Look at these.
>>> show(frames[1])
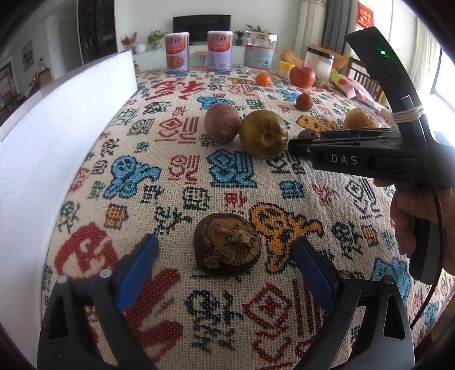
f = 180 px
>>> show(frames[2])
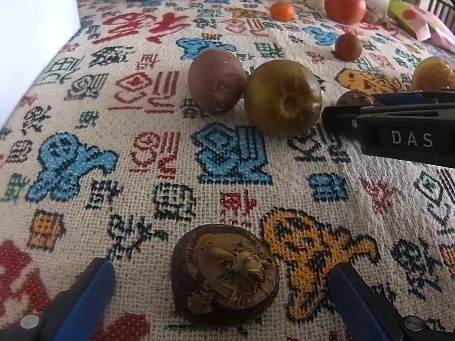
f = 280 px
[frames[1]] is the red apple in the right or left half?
right

